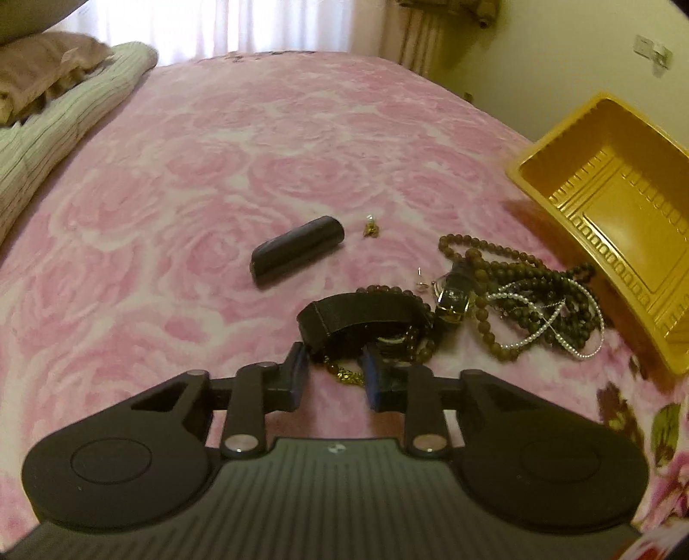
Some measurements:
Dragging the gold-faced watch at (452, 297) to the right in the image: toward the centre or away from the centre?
away from the centre

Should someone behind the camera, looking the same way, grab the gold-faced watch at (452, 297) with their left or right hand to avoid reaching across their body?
right

